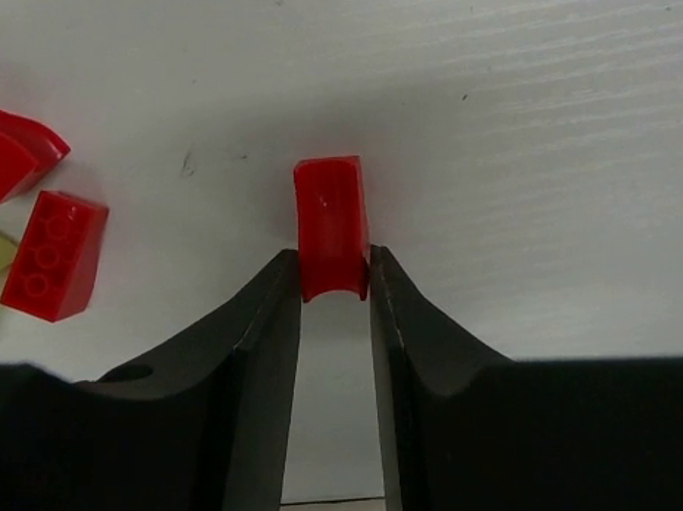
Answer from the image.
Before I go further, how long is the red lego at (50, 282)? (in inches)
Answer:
It comes to about 1.3 in.
